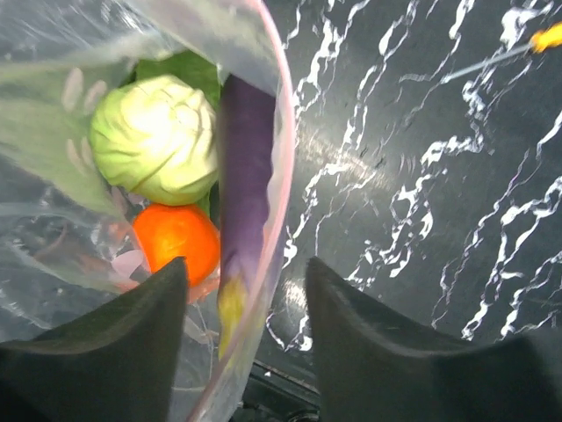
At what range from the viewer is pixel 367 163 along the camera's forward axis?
0.408m

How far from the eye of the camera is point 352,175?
40.8 cm

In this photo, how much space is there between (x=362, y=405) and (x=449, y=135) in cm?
38.2

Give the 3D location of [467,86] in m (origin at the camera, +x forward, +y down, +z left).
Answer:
(0.408, -0.128, -0.191)

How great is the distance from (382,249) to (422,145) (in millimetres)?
116

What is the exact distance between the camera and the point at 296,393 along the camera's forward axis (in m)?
0.421

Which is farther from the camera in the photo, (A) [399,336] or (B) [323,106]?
(B) [323,106]

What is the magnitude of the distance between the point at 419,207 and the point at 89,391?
0.397 meters

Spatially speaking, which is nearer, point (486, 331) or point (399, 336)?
point (399, 336)

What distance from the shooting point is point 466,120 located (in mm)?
411

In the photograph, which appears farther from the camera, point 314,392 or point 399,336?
point 314,392

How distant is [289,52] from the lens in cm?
39.4

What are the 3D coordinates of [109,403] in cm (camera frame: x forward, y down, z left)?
(7.1, 3.8, 3.4)

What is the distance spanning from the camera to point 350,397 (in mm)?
94

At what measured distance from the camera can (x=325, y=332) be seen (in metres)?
0.125

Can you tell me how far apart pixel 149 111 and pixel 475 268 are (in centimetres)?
37.0

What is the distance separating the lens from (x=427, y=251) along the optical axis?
16.55 inches
